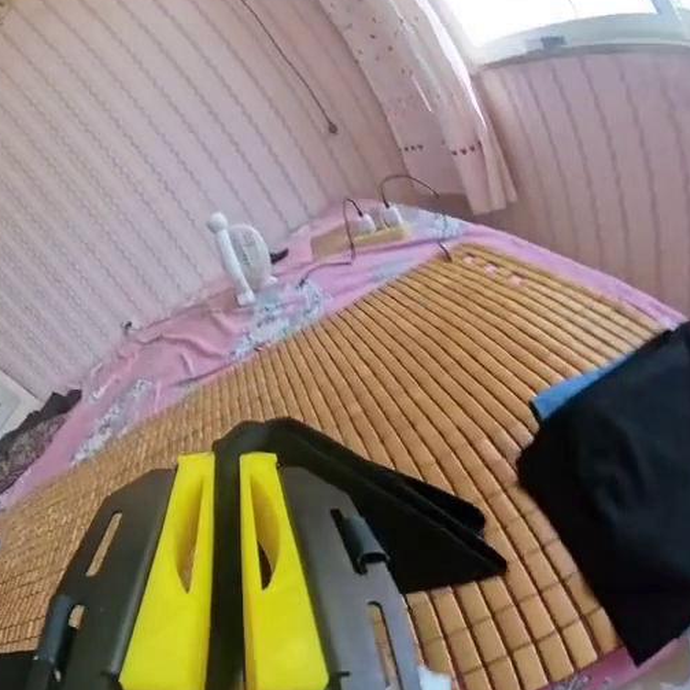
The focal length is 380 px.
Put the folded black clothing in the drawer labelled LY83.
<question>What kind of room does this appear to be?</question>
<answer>A bedroom</answer>
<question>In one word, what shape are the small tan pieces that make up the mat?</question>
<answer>Rectangular</answer>
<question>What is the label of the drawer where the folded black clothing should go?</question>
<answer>LY83</answer>
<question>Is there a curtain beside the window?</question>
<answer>Yes, there is</answer>
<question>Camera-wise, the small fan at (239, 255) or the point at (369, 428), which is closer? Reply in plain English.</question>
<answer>The small fan at (239, 255) and the point at (369, 428) differ in depth, and the closer of them is the point at (369, 428).</answer>
